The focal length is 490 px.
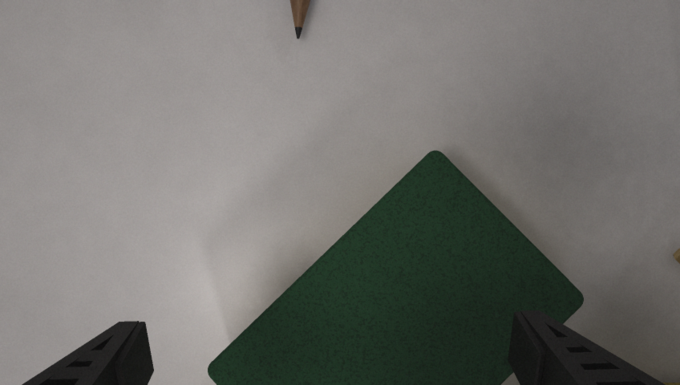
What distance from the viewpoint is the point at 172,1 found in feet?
0.717

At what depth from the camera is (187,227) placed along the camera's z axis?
21.1 cm

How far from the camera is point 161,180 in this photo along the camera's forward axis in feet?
0.699

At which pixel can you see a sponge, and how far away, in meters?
(406, 296), 0.172 meters

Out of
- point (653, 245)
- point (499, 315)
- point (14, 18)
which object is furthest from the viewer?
point (14, 18)

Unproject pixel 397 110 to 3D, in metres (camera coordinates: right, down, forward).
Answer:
(0.024, -0.035, 0.210)

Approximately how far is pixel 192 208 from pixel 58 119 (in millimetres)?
73

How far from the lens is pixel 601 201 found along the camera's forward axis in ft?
0.668

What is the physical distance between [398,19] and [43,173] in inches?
6.62

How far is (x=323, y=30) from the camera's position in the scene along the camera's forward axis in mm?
214

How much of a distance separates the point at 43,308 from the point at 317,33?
16.7cm

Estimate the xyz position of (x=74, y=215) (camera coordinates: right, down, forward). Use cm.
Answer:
(-11.5, 1.0, 21.4)

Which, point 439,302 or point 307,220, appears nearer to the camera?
point 439,302

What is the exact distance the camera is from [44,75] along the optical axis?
0.718 feet

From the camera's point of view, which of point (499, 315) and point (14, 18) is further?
point (14, 18)

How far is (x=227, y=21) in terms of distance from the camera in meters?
0.217

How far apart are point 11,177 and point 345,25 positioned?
0.526ft

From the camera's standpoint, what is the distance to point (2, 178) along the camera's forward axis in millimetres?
217
